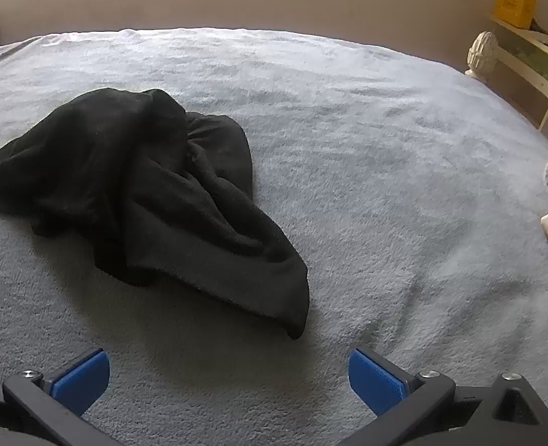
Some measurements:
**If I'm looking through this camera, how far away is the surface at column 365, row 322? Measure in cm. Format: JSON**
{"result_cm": 25.4}

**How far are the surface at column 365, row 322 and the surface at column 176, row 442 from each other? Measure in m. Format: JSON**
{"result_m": 0.150}

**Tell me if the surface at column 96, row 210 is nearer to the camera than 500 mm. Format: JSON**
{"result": true}

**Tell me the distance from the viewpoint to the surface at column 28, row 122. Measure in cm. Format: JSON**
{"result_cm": 39.0}

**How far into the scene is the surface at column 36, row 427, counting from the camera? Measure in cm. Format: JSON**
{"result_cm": 5.8}

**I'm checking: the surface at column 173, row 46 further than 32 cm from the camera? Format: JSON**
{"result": true}

